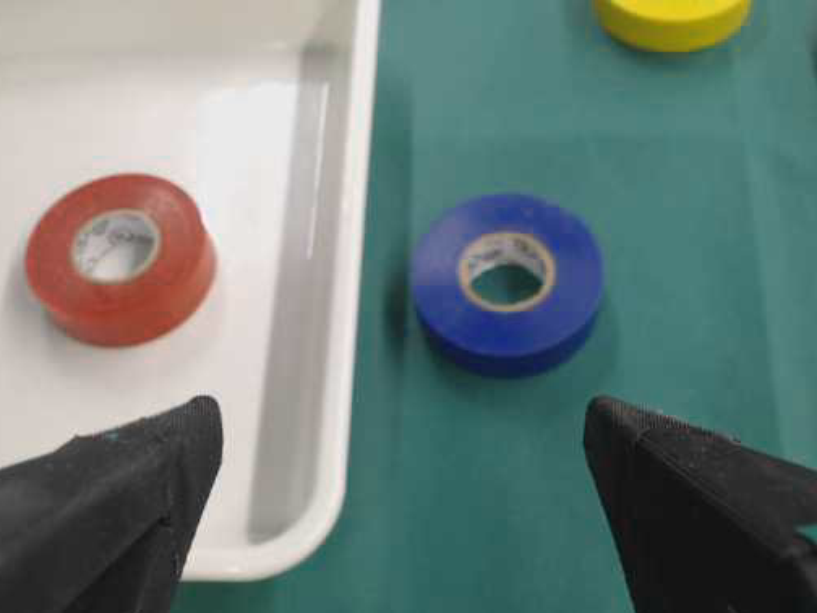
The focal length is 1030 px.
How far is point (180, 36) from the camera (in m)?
0.494
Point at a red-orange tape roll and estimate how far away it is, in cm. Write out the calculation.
Position in the image: (120, 258)
Opposite edges: (41, 300), (201, 221)
Size in pixels = sqrt((201 - 41)**2 + (300 - 221)**2) = 178 px
Physical size ~ 7.0 cm
Distance from the camera = focal length * physical size / size in pixels = 1030 * 7.0 / 178 = 40.5 cm
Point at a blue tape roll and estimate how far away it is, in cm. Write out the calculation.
Position in the image: (524, 339)
Opposite edges: (412, 286), (602, 286)
Size in pixels = 602 - 412 = 190 px
Physical size ~ 7.3 cm
Distance from the camera = focal length * physical size / size in pixels = 1030 * 7.3 / 190 = 39.6 cm
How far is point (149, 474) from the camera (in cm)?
13.3
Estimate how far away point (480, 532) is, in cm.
37.1
